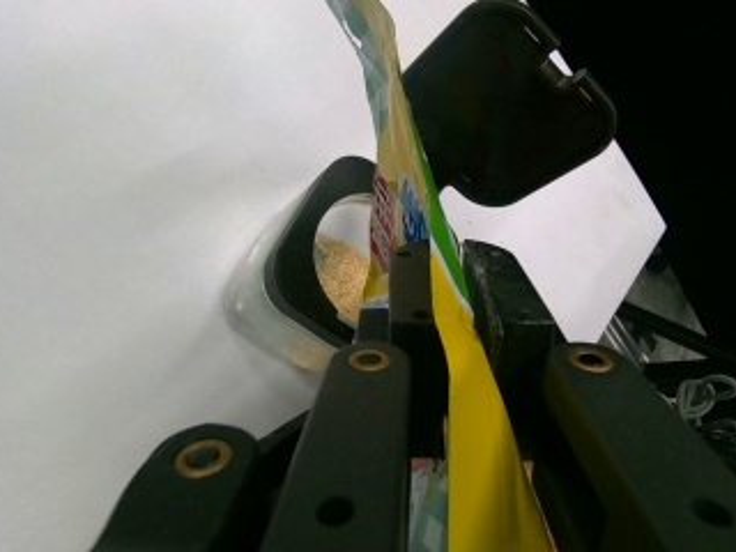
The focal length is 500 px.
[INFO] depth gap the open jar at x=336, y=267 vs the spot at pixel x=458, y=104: 8.6 cm.
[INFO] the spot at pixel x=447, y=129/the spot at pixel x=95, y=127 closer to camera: The spot at pixel x=447, y=129.
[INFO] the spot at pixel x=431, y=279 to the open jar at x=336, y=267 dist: 18.3 cm.
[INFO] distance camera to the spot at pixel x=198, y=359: 24.3 cm.
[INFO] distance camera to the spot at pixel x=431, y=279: 9.7 cm.
